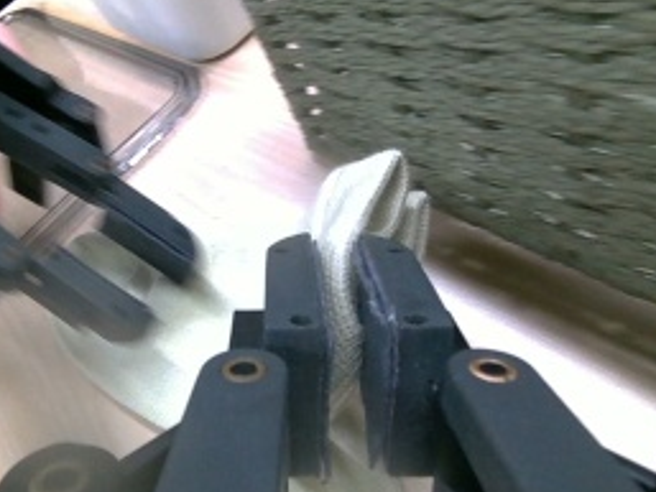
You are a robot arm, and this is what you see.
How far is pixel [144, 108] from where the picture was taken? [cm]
30.2 cm
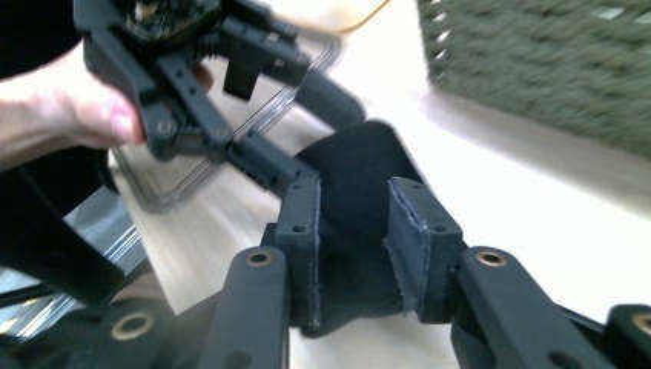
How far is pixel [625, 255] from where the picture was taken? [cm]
12.1 cm
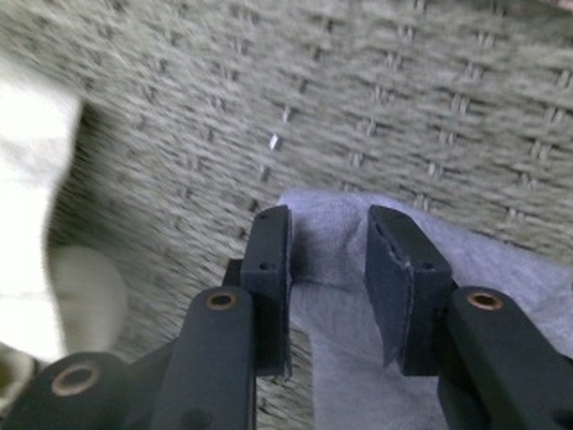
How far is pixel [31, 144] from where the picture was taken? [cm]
12.0 cm
